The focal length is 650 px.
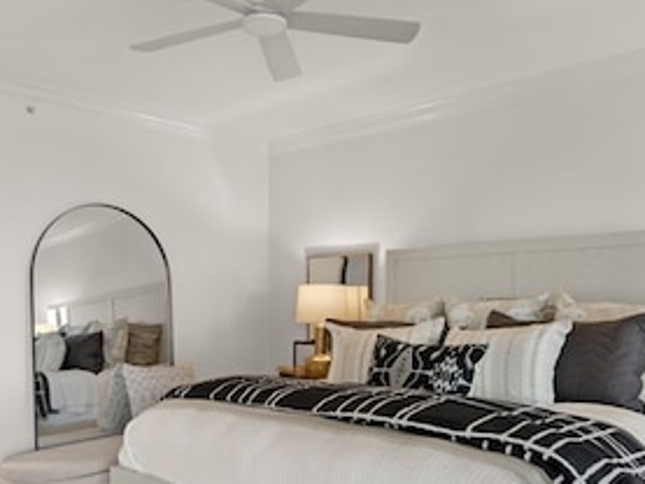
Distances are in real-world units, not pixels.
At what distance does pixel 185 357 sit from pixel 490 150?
101 inches

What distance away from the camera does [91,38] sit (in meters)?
3.35

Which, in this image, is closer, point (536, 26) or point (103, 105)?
point (536, 26)

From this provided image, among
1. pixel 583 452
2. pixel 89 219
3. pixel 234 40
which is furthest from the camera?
pixel 89 219

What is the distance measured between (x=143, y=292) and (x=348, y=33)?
2.58 metres

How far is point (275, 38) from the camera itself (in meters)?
2.70

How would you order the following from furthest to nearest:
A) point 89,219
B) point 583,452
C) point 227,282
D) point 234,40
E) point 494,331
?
point 227,282
point 89,219
point 234,40
point 494,331
point 583,452

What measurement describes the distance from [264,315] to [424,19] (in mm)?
2879

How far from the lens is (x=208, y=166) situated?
5.01 meters

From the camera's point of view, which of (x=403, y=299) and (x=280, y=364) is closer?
(x=403, y=299)

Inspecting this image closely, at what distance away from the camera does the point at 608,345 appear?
2.68 metres

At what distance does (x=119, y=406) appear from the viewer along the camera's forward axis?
4124mm

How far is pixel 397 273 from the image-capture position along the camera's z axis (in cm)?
440

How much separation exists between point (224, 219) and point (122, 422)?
68.1 inches

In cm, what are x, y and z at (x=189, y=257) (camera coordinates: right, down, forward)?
(-98, 13, 480)

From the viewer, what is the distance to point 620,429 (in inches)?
79.8

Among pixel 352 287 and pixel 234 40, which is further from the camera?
pixel 352 287

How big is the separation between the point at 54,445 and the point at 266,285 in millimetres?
2114

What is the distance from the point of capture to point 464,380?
2720 millimetres

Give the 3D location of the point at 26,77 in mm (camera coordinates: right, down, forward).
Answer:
(-1713, -928, 3890)

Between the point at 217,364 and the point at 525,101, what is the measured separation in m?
2.84

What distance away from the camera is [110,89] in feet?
13.5

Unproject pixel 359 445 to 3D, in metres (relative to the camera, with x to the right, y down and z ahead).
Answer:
(0.11, 0.63, 1.94)
